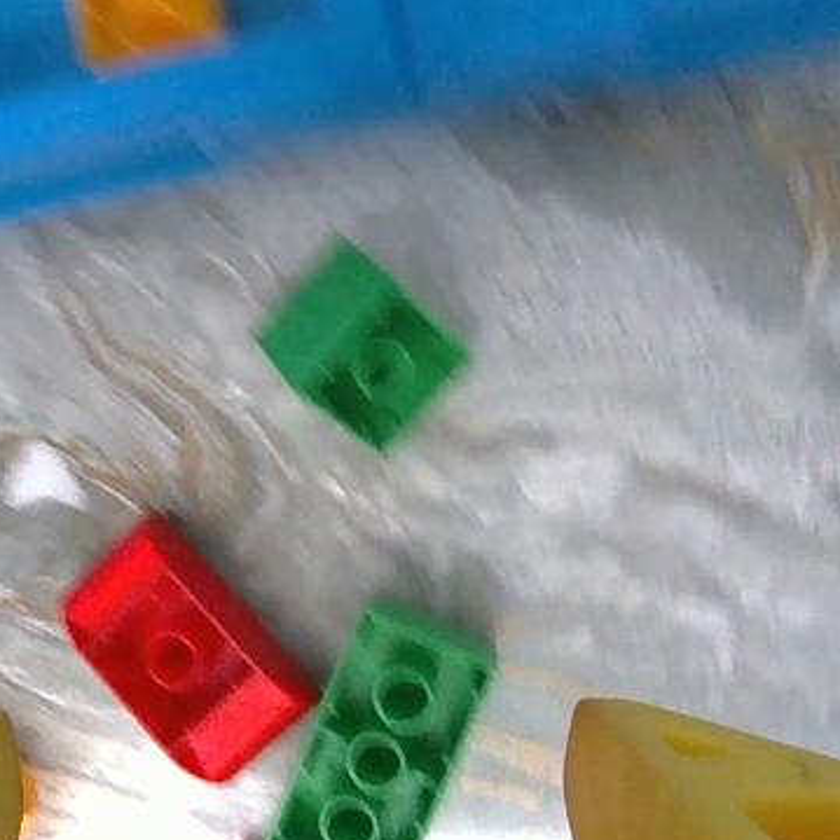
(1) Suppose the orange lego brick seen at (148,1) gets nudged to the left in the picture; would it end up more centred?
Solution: no
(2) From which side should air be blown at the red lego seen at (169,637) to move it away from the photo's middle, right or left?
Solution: right
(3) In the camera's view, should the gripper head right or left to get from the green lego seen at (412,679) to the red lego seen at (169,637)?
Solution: left
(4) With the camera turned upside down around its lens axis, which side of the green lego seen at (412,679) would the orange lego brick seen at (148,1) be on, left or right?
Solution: right
